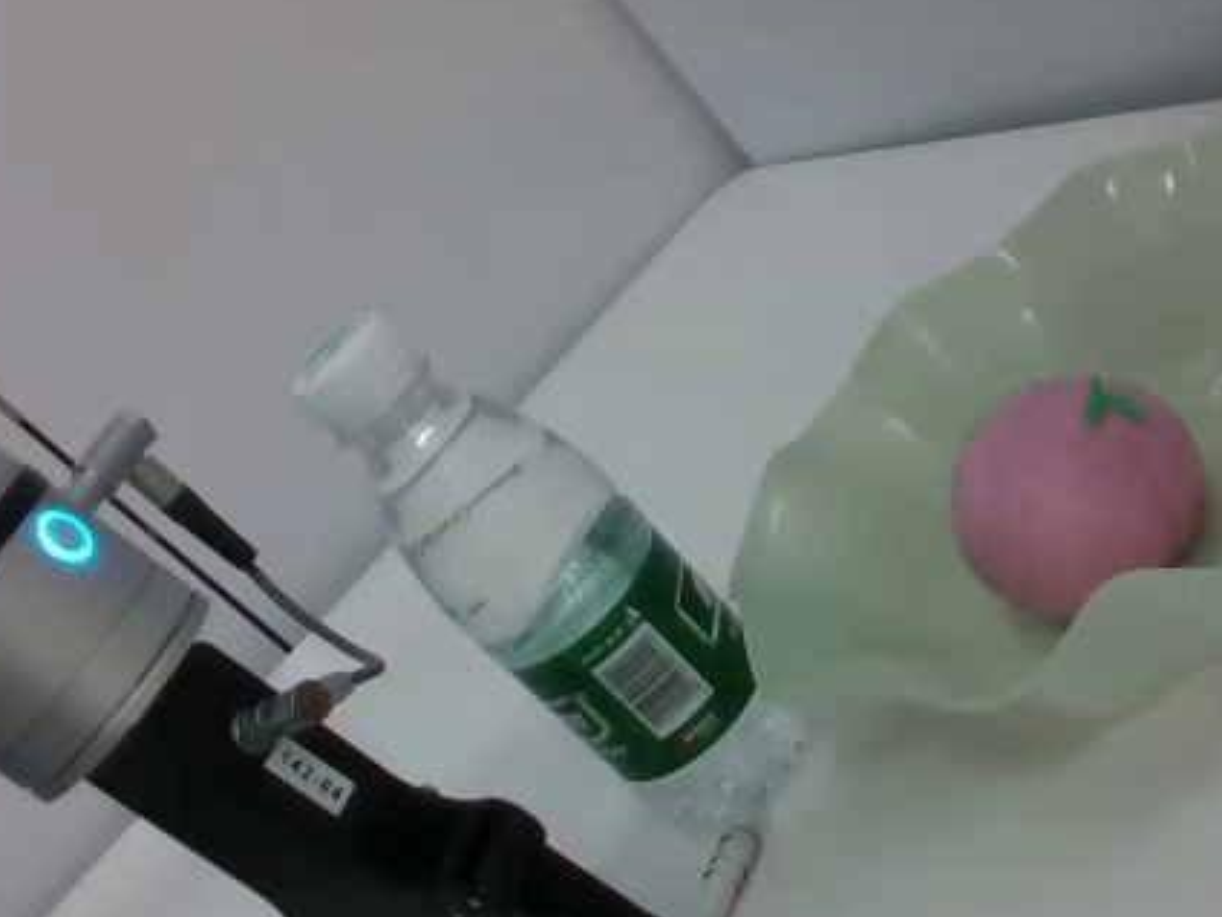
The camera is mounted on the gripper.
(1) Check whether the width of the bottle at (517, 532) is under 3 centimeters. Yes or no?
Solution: No
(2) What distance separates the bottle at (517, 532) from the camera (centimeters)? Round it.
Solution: It's about 47 centimeters away.
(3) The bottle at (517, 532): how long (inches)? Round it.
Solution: Roughly 7 inches.
